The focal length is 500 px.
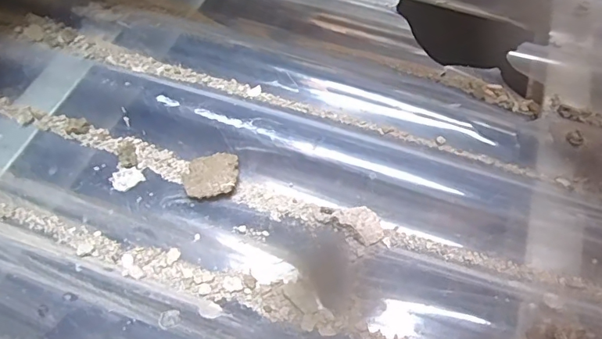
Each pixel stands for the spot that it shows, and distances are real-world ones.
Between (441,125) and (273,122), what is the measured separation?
12.3cm

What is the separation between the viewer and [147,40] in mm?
401

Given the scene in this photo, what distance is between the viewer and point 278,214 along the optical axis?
32.1 centimetres

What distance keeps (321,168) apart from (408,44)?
152mm

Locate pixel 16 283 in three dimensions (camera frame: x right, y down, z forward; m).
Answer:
(-0.155, 0.062, 0.271)

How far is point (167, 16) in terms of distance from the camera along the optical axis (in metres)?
0.42

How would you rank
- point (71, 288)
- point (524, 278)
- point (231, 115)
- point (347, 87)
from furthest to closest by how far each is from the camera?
point (347, 87), point (231, 115), point (524, 278), point (71, 288)

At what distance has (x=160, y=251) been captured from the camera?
303 millimetres

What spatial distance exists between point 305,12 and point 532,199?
9.37 inches

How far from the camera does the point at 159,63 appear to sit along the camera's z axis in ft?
1.28

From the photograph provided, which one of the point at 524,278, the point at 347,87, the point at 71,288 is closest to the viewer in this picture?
the point at 71,288

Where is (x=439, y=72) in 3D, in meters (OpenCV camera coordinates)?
(0.112, -0.079, 0.402)

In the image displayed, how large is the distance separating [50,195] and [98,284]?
0.254 ft

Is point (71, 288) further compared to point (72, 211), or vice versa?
point (72, 211)

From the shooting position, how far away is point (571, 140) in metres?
0.35

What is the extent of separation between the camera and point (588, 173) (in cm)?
34.8

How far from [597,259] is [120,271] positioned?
287mm

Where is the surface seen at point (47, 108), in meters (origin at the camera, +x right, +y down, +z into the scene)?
(-0.188, -0.045, 0.369)

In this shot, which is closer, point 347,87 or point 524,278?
point 524,278

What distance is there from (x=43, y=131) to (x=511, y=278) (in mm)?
326

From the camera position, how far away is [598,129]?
14.51 inches

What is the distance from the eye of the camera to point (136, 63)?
1.281ft

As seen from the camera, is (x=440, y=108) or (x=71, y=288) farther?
(x=440, y=108)
